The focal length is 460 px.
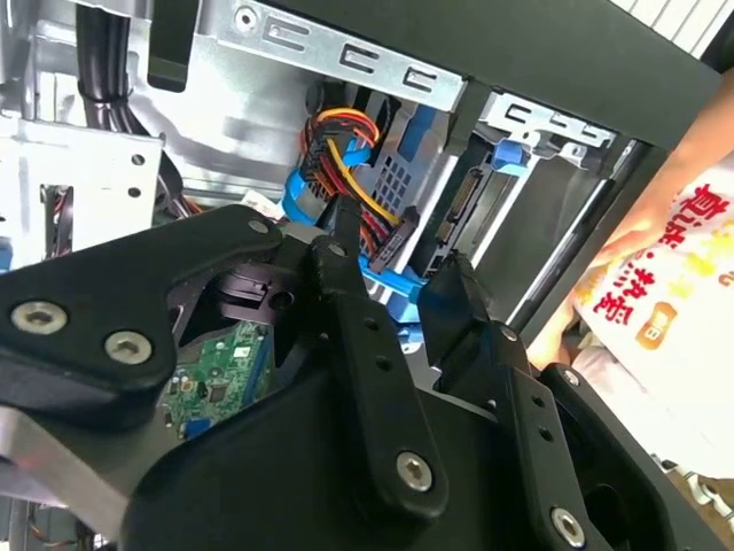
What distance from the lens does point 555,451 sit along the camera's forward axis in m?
0.081

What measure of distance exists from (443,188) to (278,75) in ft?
0.492

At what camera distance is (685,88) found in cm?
19.0

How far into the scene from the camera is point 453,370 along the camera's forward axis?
0.124 m

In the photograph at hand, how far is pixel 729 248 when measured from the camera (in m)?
0.587

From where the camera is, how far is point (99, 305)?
67mm

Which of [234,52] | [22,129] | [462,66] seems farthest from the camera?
[234,52]

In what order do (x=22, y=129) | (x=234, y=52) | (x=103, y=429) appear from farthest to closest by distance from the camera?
(x=234, y=52) → (x=22, y=129) → (x=103, y=429)

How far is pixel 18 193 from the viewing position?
0.382ft

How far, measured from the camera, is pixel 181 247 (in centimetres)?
8.8

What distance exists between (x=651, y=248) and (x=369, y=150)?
1.998ft

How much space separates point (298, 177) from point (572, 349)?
2.445ft

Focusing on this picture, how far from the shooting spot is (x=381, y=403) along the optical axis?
0.071 meters

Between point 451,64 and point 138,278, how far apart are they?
11.0 centimetres

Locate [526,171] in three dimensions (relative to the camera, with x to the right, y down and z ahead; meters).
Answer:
(0.074, -0.047, 0.208)

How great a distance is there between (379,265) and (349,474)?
10.3 centimetres

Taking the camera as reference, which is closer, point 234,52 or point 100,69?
point 100,69

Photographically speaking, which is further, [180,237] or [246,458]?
[180,237]

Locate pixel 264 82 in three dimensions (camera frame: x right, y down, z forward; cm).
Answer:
(-6.3, -12.0, 28.4)

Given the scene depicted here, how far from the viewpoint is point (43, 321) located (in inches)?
2.40

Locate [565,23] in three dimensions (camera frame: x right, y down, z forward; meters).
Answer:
(0.065, -0.081, 0.146)

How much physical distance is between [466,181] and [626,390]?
26.18 inches
